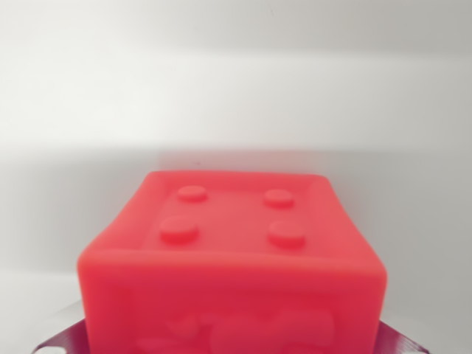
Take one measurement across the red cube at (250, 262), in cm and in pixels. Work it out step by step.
Real size ≈ 5.4 cm
Endpoints: (78, 262), (380, 262)
Size in pixels = 380 - 78 = 302 px
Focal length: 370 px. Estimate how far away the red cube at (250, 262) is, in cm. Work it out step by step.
Distance from the camera = focal length · real size / size in pixels = 370 · 5.4 / 302 = 6.6 cm
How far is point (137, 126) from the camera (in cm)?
11.4
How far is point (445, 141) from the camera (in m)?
0.115
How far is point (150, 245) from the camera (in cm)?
7.1
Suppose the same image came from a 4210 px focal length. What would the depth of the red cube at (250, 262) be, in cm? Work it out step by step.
Distance from the camera = focal length · real size / size in pixels = 4210 · 5.4 / 302 = 75.3 cm
